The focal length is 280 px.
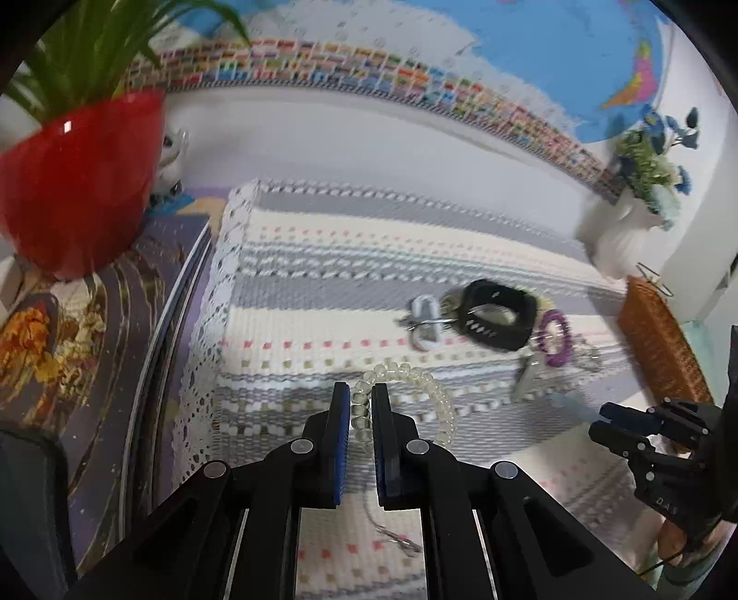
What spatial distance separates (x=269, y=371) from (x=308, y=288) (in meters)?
0.07

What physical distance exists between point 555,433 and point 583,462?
40 mm

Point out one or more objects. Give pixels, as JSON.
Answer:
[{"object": "clear bead bracelet", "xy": [415, 383]}]

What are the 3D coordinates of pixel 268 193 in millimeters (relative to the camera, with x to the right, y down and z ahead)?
(-101, -130, 272)

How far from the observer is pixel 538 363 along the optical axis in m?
0.21

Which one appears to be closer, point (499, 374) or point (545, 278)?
point (499, 374)

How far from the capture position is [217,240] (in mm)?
221

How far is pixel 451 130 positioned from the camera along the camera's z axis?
0.29 meters

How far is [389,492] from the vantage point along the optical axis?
0.07 meters

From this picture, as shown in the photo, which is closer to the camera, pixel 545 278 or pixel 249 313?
pixel 249 313

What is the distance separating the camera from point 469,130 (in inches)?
11.25

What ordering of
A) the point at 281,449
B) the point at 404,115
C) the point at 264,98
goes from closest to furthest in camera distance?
the point at 281,449, the point at 264,98, the point at 404,115

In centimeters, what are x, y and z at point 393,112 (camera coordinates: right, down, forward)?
(3.5, -23.3, 26.6)

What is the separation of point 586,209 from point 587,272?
129mm

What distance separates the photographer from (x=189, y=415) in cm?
13.0

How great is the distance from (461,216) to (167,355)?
345 millimetres

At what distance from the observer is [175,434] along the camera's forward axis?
0.12 meters

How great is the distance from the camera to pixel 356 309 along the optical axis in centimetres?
20.8
